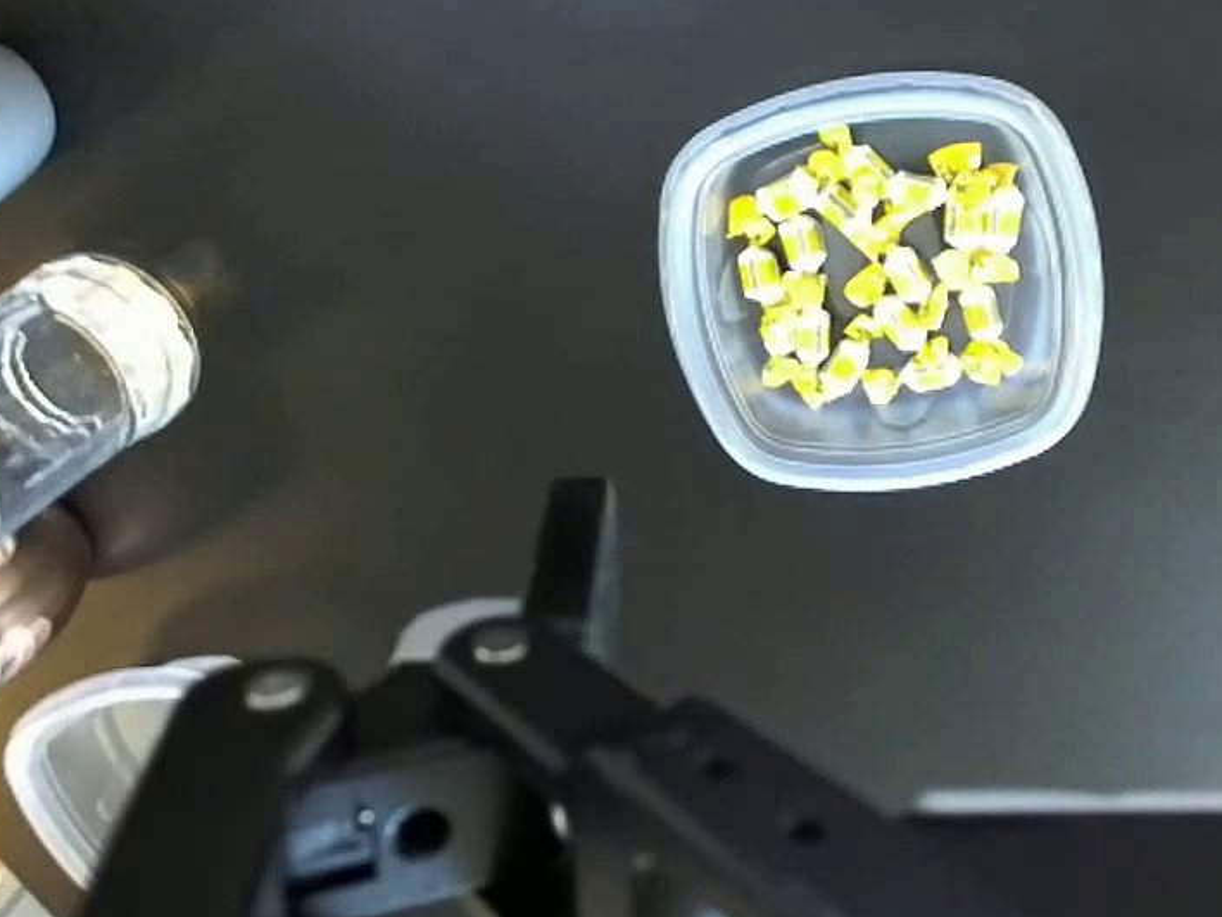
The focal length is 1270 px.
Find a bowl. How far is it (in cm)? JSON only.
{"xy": [901, 442], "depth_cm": 59.5}
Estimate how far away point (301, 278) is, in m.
0.615
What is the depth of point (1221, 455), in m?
0.579
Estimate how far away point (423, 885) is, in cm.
11.7
